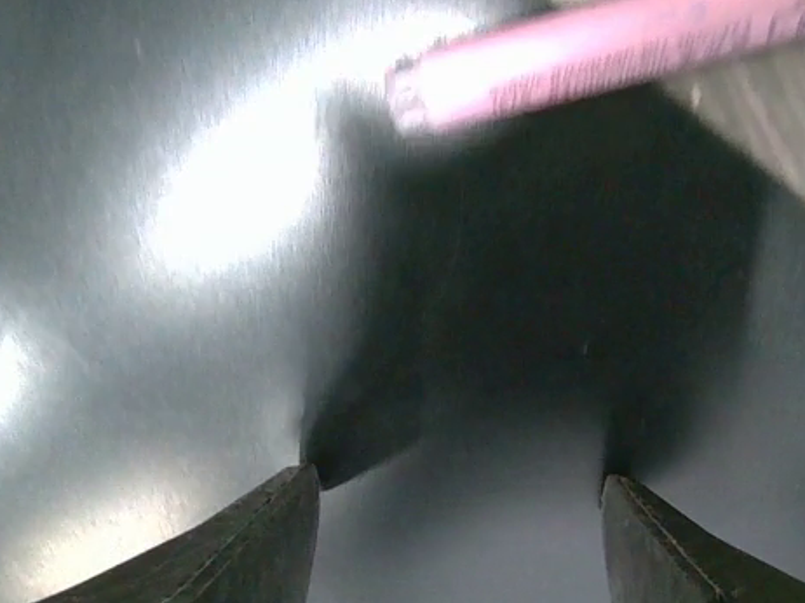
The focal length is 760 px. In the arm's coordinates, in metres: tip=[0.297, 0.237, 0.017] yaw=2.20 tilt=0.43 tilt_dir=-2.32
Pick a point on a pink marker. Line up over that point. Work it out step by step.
Pink marker: at (605, 44)
Spot straight below the gripper: (456, 476)
Gap right in the image ≈ 0.023 m
Gap up in the image ≈ 0.081 m
Image right, in the arm's axes = (cos(yaw), sin(yaw)) = (cos(2.20), sin(2.20)) = (-0.589, 0.808)
Image up, in the arm's axes = (-sin(yaw), cos(yaw)) = (-0.808, -0.589)
Move = gap right × image right + gap up × image up = 0.023 × (-0.589, 0.808) + 0.081 × (-0.808, -0.589) = (-0.079, -0.029) m
Goal = tip + move = (0.297, 0.237) + (-0.079, -0.029) = (0.218, 0.208) m
Length of the move = √((-0.079)² + (-0.029)²) = 0.084 m
Lined up to begin with (within 0.02 m)? 0.084 ≥ 0.02, so no
